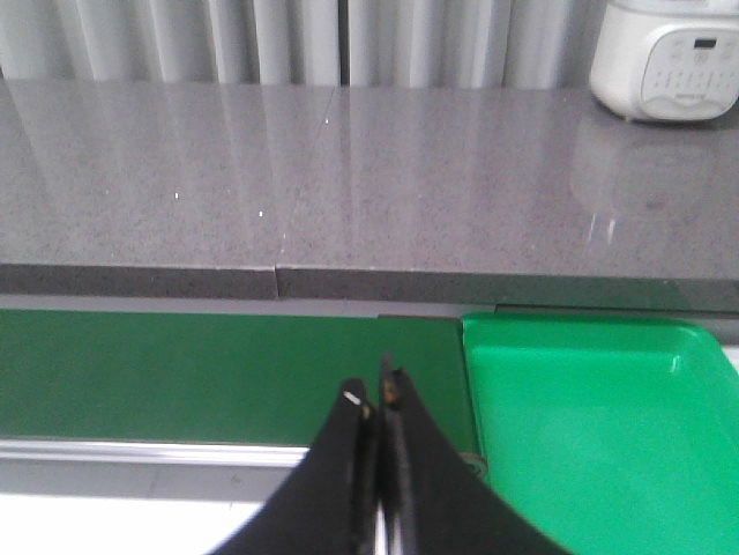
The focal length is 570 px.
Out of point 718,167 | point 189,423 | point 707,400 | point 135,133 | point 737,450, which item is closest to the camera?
point 189,423

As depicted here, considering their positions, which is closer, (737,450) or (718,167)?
(737,450)

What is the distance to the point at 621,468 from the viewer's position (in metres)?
0.476

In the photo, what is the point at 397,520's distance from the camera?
3.08 inches

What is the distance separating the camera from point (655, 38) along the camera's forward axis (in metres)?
0.797

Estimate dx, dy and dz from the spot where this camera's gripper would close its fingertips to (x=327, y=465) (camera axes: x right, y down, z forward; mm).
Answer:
(-8, -4, -36)

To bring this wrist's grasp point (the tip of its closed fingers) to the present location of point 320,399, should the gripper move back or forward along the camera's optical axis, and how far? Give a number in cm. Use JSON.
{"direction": "forward", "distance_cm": 33.3}

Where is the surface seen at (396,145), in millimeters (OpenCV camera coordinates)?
(45, -175, 836)

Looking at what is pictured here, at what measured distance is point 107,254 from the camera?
1.899 ft

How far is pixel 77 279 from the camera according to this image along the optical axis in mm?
574

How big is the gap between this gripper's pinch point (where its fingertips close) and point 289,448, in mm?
318

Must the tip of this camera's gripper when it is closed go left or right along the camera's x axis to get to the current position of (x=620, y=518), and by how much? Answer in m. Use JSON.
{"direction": "right", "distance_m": 0.192}

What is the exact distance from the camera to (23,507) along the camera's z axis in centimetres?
44.9

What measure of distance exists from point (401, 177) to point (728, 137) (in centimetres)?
51.7

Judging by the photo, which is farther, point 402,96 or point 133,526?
point 402,96

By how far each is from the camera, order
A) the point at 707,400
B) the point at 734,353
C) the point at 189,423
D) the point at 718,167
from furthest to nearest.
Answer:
the point at 718,167 > the point at 734,353 > the point at 707,400 > the point at 189,423

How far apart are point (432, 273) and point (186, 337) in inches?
9.33

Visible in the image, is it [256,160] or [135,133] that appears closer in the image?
[256,160]

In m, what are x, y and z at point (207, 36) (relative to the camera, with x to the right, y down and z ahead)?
(-0.298, -0.428, 1.079)

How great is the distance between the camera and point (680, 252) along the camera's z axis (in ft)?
1.920

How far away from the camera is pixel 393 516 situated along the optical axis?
0.089m

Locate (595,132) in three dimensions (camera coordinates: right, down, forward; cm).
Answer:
(35.1, -20.1, 87.6)

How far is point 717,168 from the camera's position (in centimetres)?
75.9

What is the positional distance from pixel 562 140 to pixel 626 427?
18.62 inches

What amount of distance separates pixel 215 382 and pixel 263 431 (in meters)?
0.067

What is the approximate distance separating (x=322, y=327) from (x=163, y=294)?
7.06 inches

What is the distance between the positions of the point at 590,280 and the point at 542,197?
169 mm
